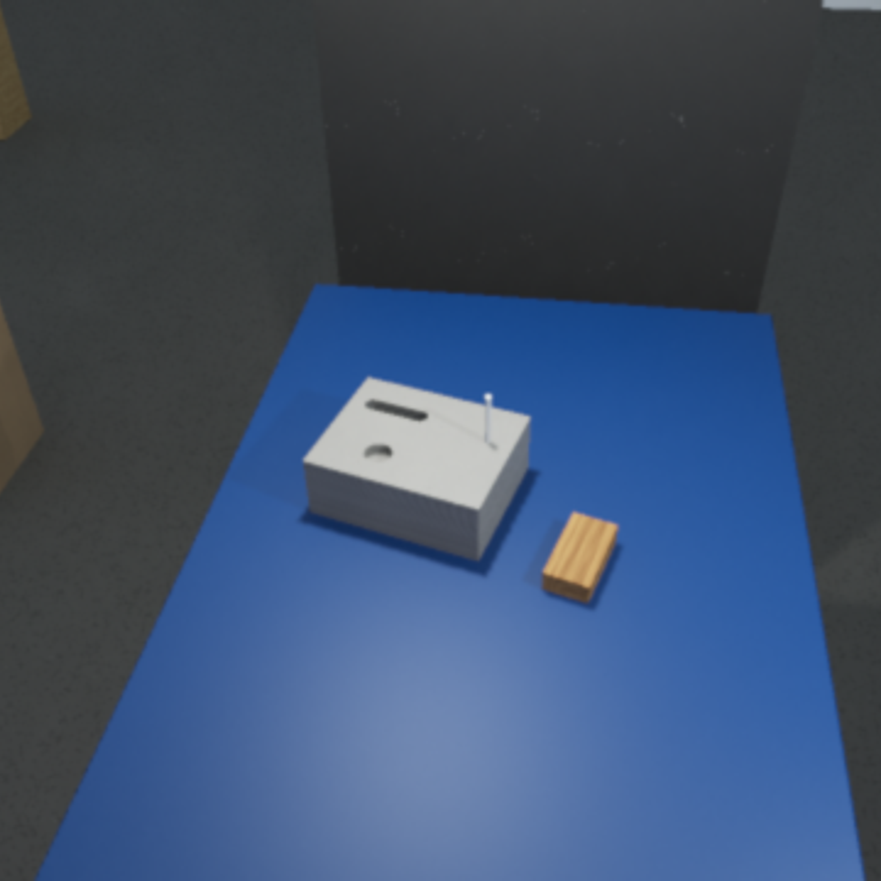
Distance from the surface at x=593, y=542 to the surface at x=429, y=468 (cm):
16.2 centimeters
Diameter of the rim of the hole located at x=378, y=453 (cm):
2.7 centimeters
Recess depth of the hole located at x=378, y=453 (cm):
1.2 centimeters
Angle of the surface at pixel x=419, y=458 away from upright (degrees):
90°
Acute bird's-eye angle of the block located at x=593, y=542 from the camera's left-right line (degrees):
65°
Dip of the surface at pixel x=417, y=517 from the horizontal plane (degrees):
90°
